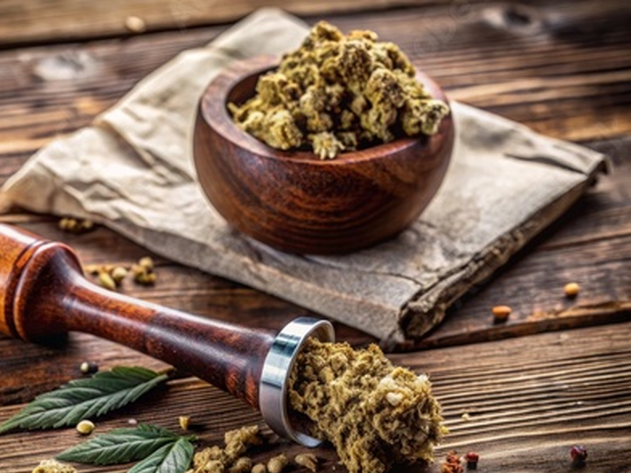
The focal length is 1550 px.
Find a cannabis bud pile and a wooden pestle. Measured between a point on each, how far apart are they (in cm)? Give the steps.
Cannabis bud pile: pixel (338, 97), depth ≈ 58.4 cm
Wooden pestle: pixel (74, 304), depth ≈ 57.1 cm
Offset across the image ≈ 12.6 cm
Depth offset = 58.4 - 57.1 = 1.3 cm
Distance = √(offset across the image² + depth offset²) = √(12.6² + 1.3²) = 12.7 cm
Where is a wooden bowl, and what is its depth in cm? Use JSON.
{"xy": [313, 182], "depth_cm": 57.5}
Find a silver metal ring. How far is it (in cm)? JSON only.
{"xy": [282, 374], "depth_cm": 51.6}
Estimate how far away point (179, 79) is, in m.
0.721
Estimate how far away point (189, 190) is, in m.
0.668
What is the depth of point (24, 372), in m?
0.579
